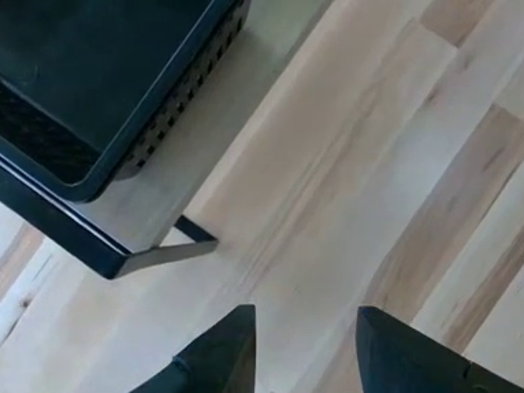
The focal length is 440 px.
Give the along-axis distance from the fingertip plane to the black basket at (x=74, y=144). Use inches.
Approx. 3.1 inches.
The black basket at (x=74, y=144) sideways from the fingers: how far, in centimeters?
Left 8.9 centimeters.
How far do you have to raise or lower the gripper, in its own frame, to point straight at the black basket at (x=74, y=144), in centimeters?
Up 3.5 centimeters.
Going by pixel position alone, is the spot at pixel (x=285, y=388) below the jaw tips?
Yes.
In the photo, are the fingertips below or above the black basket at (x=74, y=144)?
Below.
